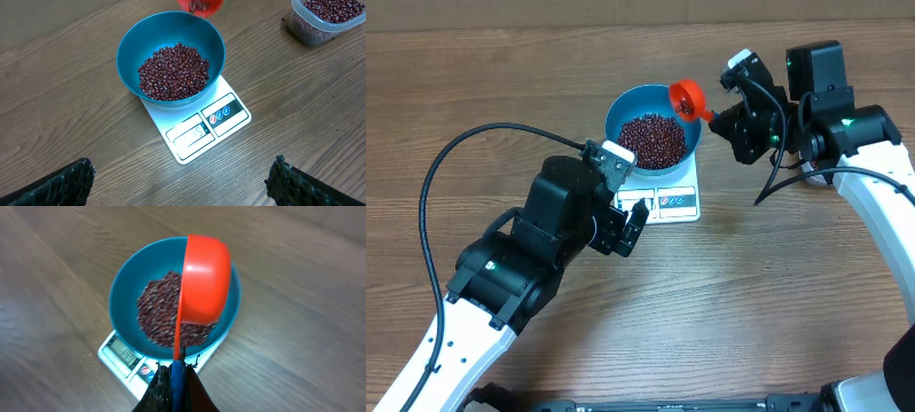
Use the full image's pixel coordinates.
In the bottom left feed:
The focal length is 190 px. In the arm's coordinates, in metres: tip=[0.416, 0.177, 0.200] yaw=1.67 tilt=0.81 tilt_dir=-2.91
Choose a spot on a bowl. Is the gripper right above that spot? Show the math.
Bowl: pixel (118, 300)
Going straight down, the gripper lands at: (200, 379)
Error right in the image ≈ -0.106 m
Error up in the image ≈ 0.100 m
Image right, in the arm's axes = (cos(yaw), sin(yaw)) = (cos(1.67), sin(1.67)) = (-0.099, 0.995)
Image up, in the arm's axes = (-sin(yaw), cos(yaw)) = (-0.995, -0.099)
Move = error right × image right + error up × image up = -0.106 × (-0.099, 0.995) + 0.100 × (-0.995, -0.099) = (-0.089, -0.115) m
Target = tip + move = (0.416, 0.177) + (-0.089, -0.115) = (0.327, 0.062) m
Length of the move = √((-0.089)² + (-0.115)²) = 0.145 m
Lined up (within 0.02 m)? 0.145 ≥ 0.02, so no
